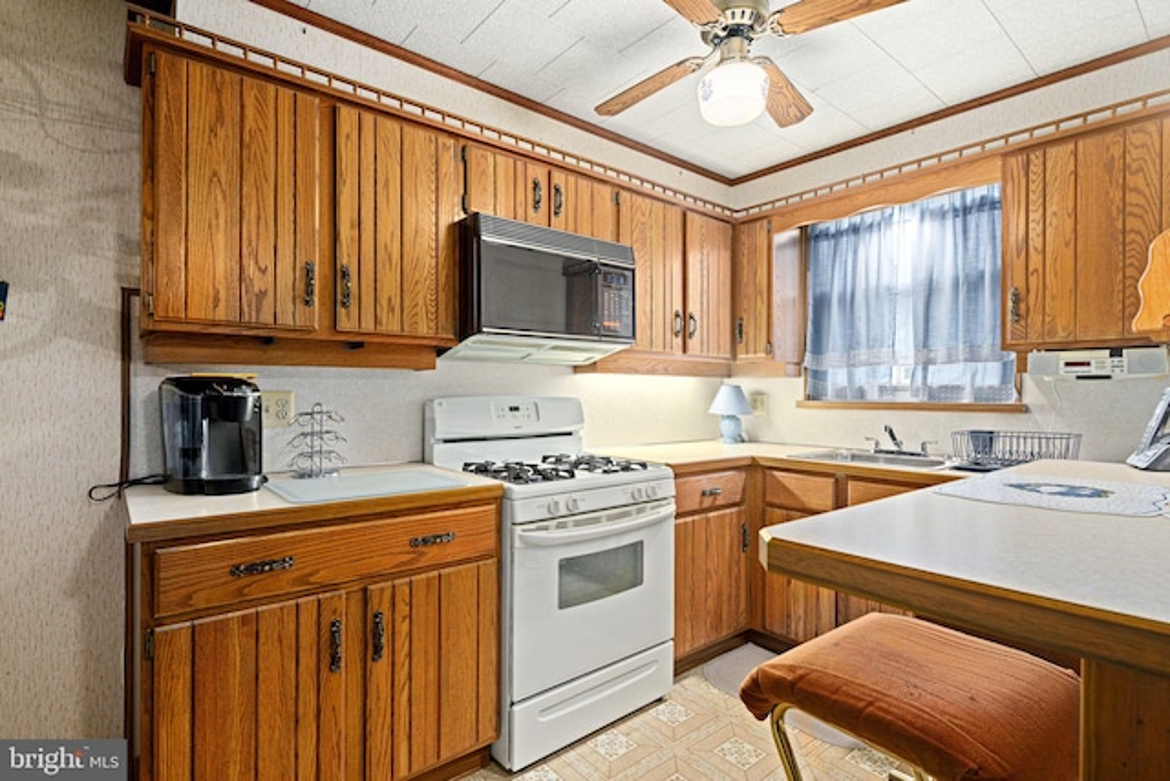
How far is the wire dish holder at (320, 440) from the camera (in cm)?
221.7
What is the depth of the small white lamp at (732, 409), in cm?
340.0
